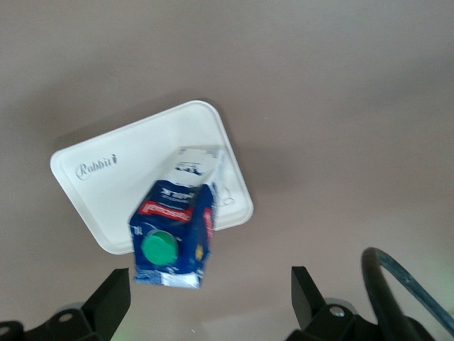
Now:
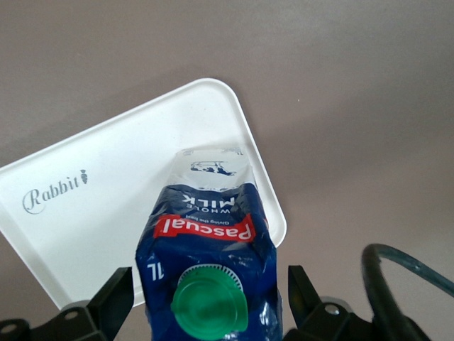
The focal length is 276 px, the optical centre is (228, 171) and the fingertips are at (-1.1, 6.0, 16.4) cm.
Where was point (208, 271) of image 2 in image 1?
[161, 234]
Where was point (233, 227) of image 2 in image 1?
[183, 212]
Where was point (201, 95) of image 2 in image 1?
[194, 112]
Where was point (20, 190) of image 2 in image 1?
[75, 163]
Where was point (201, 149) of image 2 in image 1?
[192, 148]
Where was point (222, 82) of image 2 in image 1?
[209, 104]
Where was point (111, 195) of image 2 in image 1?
[131, 173]
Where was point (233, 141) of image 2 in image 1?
[216, 144]
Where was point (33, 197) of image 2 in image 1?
[82, 169]
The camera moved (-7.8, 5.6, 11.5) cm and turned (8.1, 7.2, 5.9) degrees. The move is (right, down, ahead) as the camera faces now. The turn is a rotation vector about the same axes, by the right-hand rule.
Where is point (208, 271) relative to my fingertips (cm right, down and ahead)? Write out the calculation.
Match in image 1: (161, 234)
Lens distortion: small
Corrected for the turn = (161, 234) rotated by (-8.1, -7.2, -5.9) degrees = (128, 289)
Parallax in x = 128 - 208 = -80 px
Pixels from centre = 128 - 228 = -100 px
Depth = (focal length · move right - pixels from centre · move ahead) / parallax = (276 · (-7.8) - (-100) · 11.5) / (-80) = (-2152.8 - (-1150)) / (-80) = -1002.8 / (-80) = 12.5 cm
Right of the camera = (x - centre x) · depth / focal length = (208 - 228) · 12.5 / 276 = -0.9 cm
Down from the camera = (y - centre y) · depth / focal length = (271 - 171) · 12.5 / 276 = 4.5 cm
Offset = (right, down, depth) - fingertips = (-0.9, 4.5, 12.5) - (-1.1, 6.0, 16.4) = (0.2, -1.5, -3.9) cm
Between the fingers? no
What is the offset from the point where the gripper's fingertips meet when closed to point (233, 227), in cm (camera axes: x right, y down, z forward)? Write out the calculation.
Match in image 1: (183, 212)
Lens distortion: small
Corrected for the turn = (183, 212) rotated by (-8.1, -7.2, -5.9) degrees = (151, 261)
Parallax in x = 151 - 233 = -82 px
Pixels from centre = 151 - 228 = -77 px
Depth = (focal length · move right - pixels from centre · move ahead) / parallax = (276 · (-7.8) - (-77) · 11.5) / (-82) = (-2152.8 - (-885.5)) / (-82) = -1267.3 / (-82) = 15.5 cm
Right of the camera = (x - centre x) · depth / focal length = (233 - 228) · 15.5 / 276 = 0.3 cm
Down from the camera = (y - centre y) · depth / focal length = (227 - 171) · 15.5 / 276 = 3.1 cm
Offset = (right, down, depth) - fingertips = (0.3, 3.1, 15.5) - (-1.1, 6.0, 16.4) = (1.4, -2.9, -0.9) cm
Between the fingers? no
